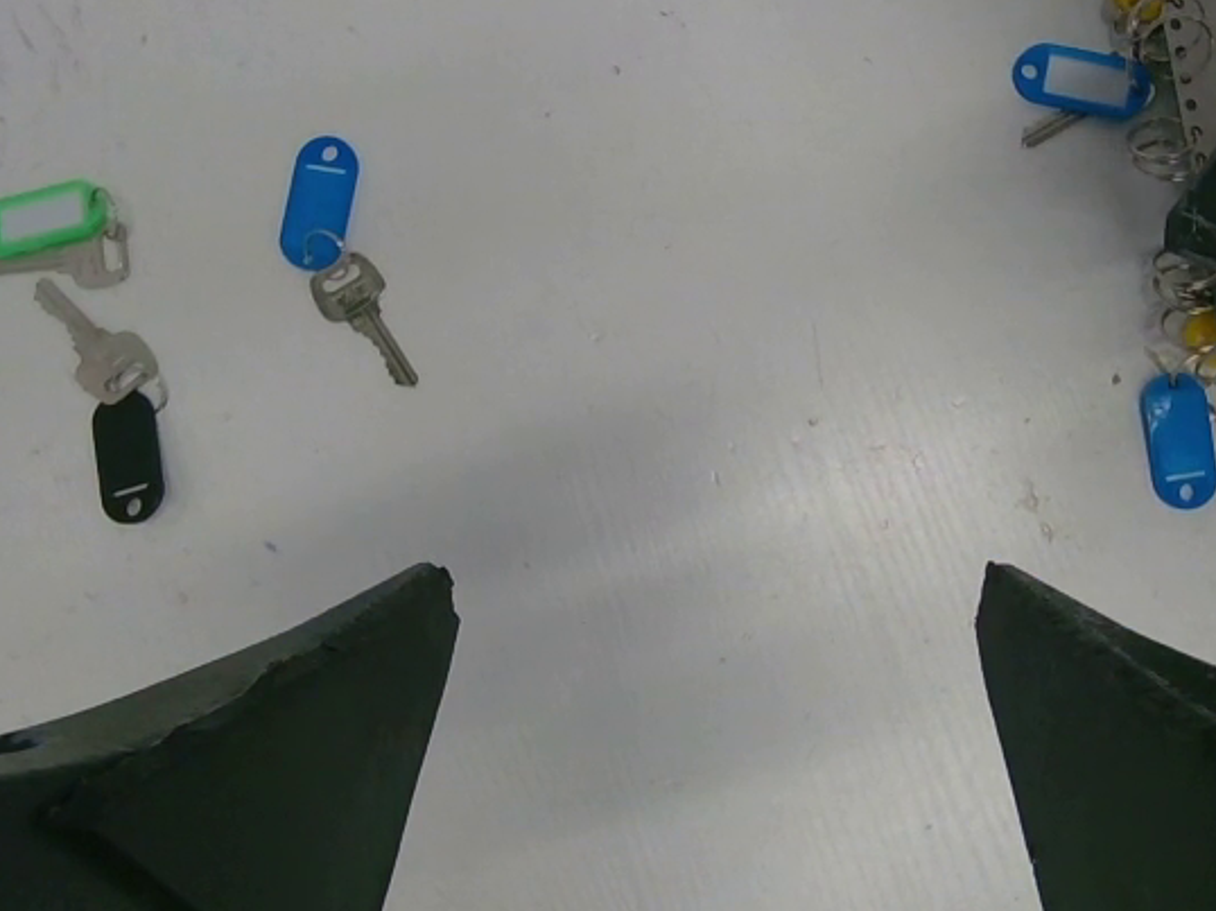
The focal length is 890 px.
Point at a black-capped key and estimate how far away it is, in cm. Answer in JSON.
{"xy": [127, 457], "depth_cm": 30.1}
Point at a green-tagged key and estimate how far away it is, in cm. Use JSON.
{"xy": [50, 222], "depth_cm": 30.7}
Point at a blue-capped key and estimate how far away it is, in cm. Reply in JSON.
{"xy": [324, 204], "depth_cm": 31.2}
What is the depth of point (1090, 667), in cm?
10.3
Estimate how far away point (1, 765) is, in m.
0.06
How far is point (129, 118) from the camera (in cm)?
31.5
